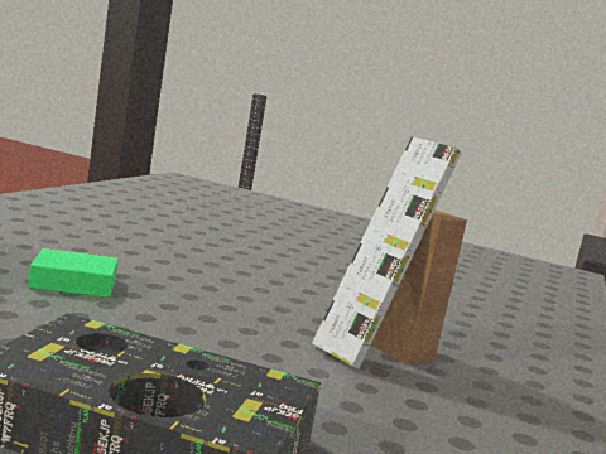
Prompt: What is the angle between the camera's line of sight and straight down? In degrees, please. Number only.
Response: 78

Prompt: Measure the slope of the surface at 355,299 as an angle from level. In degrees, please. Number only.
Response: 68

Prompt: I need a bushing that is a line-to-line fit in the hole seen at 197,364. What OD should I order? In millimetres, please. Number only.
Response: 14

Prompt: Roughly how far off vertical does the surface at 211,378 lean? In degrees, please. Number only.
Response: 90

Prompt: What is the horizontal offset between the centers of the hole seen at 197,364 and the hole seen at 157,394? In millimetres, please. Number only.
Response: 50

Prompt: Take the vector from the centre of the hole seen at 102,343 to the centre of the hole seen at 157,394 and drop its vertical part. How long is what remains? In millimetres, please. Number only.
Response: 72

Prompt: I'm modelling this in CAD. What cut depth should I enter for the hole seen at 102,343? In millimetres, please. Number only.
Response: 8

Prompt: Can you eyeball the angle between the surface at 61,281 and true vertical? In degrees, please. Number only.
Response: 0

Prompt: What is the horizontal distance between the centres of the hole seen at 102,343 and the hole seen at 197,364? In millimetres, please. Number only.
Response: 61

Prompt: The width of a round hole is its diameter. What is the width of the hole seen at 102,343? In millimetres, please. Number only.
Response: 32

